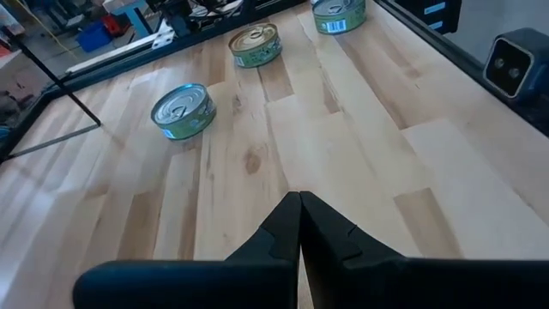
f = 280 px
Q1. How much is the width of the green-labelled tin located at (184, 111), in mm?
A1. About 78 millimeters

